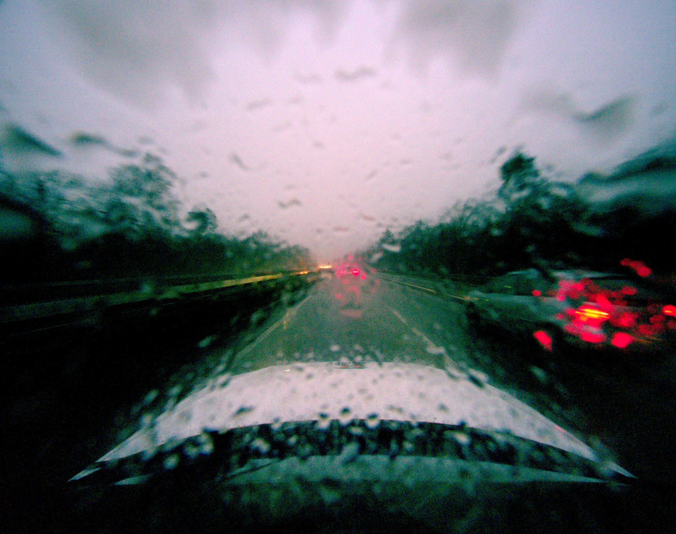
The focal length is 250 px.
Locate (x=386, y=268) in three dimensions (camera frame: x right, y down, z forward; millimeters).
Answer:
(10089, 709, 58171)

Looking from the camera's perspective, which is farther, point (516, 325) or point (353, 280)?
point (353, 280)

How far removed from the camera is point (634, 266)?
2.94m

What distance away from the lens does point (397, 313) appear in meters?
8.09

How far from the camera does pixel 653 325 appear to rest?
273 centimetres

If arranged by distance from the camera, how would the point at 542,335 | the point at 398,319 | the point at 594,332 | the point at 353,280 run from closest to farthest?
1. the point at 594,332
2. the point at 542,335
3. the point at 398,319
4. the point at 353,280

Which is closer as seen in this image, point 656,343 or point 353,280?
point 656,343

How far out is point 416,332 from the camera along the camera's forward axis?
601 centimetres

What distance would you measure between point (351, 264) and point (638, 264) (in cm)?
2006

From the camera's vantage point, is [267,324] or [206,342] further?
[267,324]

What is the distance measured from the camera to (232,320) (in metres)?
6.68

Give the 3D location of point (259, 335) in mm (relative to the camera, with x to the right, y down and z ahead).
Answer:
(-1924, 1597, 5842)

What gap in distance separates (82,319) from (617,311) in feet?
23.7

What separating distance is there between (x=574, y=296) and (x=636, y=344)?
99 cm

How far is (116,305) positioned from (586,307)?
24.2ft

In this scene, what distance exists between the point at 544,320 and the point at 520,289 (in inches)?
31.0

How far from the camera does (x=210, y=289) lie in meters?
8.33

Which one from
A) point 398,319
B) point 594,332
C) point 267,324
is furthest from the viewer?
point 398,319

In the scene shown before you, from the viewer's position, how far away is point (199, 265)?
25.4 feet

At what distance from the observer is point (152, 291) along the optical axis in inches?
206

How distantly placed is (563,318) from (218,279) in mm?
8049

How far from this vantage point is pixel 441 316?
25.0 feet

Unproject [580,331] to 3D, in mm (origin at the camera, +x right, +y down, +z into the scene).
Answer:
(3300, 901, 3514)
